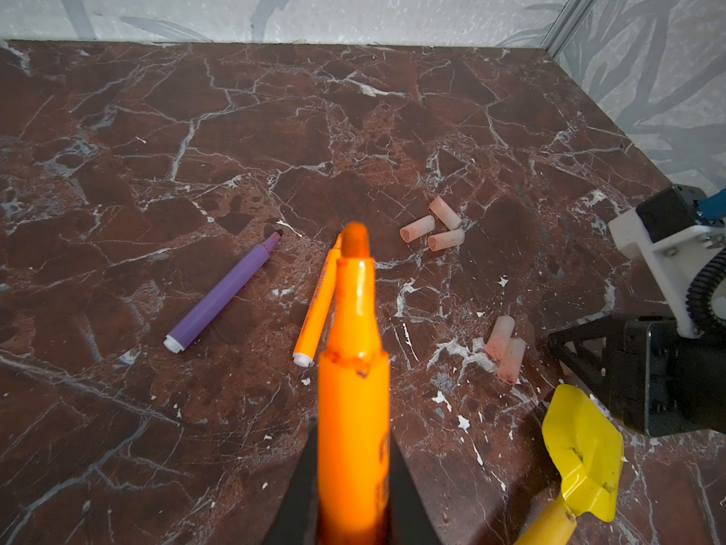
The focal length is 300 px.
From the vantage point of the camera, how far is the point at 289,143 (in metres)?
0.337

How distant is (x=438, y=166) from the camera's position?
1.240 ft

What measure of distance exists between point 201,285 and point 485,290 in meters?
0.261

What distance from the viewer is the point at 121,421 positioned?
0.627 ft

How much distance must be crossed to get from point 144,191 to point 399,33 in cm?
47.3

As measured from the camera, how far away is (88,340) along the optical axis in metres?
0.206

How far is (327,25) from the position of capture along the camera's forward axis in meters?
0.462

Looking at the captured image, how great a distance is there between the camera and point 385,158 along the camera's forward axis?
36.2 centimetres

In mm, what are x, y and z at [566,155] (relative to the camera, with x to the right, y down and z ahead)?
(300, -162, 459)

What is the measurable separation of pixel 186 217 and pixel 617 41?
77.9 centimetres

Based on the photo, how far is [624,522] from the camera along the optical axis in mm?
239

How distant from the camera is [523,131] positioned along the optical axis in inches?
18.17

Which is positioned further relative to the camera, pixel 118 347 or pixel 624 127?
pixel 624 127

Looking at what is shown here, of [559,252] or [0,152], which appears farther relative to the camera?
[559,252]

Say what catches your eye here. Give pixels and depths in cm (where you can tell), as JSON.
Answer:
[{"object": "orange pen", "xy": [354, 377]}, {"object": "purple pen", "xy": [222, 294], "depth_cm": 23.1}]

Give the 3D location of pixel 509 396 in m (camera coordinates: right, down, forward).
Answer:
(0.124, 0.098, 0.263)

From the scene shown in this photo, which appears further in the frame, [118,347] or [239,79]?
[239,79]

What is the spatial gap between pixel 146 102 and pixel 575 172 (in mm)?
546
